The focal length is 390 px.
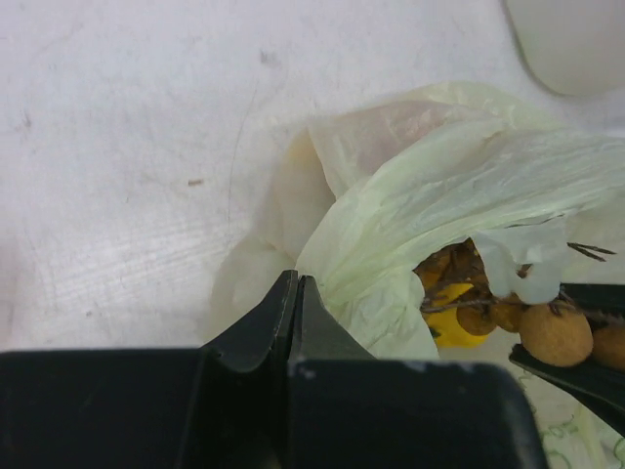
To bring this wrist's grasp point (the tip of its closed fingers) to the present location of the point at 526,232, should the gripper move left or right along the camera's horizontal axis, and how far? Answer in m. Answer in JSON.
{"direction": "right", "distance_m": 0.085}

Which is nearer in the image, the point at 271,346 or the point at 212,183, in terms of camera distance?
the point at 271,346

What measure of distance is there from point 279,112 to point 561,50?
0.952 ft

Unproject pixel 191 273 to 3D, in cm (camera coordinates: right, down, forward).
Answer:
(-9.1, 2.6, 29.5)

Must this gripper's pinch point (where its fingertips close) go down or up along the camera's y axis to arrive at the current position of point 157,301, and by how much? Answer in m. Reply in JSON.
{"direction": "down", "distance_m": 0.029}

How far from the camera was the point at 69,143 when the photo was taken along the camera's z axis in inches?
11.04

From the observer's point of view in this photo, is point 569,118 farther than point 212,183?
Yes

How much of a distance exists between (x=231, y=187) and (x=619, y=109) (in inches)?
18.72

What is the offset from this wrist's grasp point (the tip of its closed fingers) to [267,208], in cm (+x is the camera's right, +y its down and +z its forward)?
(-3.1, -4.2, 16.9)

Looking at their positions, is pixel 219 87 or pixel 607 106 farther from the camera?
pixel 607 106

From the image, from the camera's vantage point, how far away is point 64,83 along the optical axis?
28.5 cm

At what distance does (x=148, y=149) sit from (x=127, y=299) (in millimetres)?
116

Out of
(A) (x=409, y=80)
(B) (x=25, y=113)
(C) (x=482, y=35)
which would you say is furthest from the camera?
(C) (x=482, y=35)

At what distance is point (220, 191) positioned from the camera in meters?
0.309

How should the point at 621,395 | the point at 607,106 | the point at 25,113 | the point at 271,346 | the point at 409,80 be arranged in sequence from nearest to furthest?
the point at 271,346, the point at 621,395, the point at 25,113, the point at 409,80, the point at 607,106

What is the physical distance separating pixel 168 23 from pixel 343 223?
0.877 feet

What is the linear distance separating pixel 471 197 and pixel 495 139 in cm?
3.9

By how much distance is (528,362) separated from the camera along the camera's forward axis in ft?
0.536

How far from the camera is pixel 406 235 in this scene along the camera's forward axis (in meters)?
0.151

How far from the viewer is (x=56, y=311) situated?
0.870 ft

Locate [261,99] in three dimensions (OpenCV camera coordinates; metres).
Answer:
(-0.042, -0.120, 0.329)

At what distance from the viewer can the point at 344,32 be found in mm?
361

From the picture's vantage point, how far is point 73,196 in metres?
0.277

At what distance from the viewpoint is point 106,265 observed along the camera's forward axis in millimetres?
278

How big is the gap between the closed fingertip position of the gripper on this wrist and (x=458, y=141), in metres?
0.096

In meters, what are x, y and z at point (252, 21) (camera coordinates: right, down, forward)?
(-0.051, -0.192, 0.335)

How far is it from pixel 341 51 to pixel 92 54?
0.690 feet
